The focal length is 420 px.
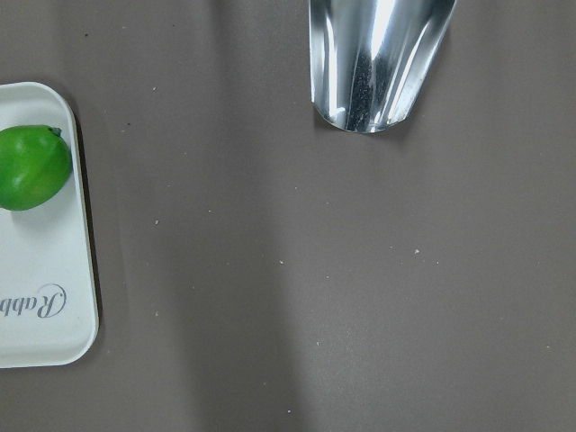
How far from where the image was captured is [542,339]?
31.7cm

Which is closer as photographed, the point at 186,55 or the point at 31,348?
the point at 186,55

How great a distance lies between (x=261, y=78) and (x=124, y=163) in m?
0.13

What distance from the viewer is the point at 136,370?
342 millimetres

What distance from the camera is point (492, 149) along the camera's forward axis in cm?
30.9

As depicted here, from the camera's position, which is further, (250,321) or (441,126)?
(250,321)

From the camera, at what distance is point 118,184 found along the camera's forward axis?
13.06 inches

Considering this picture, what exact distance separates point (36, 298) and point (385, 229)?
28.9 centimetres

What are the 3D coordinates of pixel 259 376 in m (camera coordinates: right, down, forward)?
(-0.024, 0.130, 0.335)

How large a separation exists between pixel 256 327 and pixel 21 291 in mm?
198

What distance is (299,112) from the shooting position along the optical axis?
0.32m

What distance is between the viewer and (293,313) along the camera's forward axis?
0.33m

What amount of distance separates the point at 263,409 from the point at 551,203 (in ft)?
0.90

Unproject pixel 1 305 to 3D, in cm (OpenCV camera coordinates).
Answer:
(-23.9, 7.6, 34.5)

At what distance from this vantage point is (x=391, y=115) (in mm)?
292

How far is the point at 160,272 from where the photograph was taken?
33.4 cm

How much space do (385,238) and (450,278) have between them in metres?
0.06

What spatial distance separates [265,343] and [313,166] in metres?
0.15

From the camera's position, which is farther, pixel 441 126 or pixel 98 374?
pixel 98 374

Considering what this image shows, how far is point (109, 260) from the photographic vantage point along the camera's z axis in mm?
337

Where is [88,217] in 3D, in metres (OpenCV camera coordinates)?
(-0.162, 0.002, 0.336)
